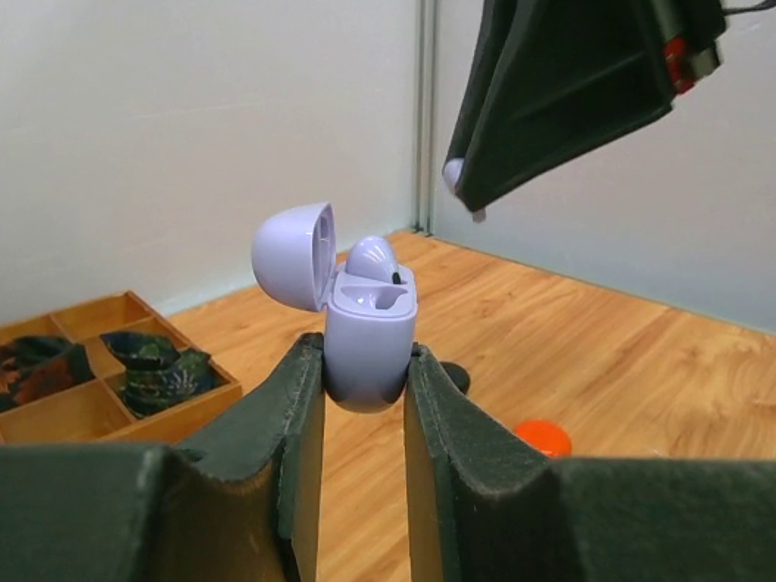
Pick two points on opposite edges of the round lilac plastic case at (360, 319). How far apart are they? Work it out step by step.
Real span ≈ 4.6 cm
Opposite edges: (292, 209), (402, 385)
Span in the image = √((402 - 292)² + (385 - 209)²) = 208 px
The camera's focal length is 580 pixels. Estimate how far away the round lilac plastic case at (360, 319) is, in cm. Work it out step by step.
Distance = focal length · real span / span in the image = 580 · 4.6 / 208 = 12.8 cm
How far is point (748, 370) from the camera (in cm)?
58.6
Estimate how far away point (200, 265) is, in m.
0.77
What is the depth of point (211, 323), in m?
0.70
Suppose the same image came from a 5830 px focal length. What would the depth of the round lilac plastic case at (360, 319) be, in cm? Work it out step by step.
Distance = focal length · real span / span in the image = 5830 · 4.6 / 208 = 128.9 cm
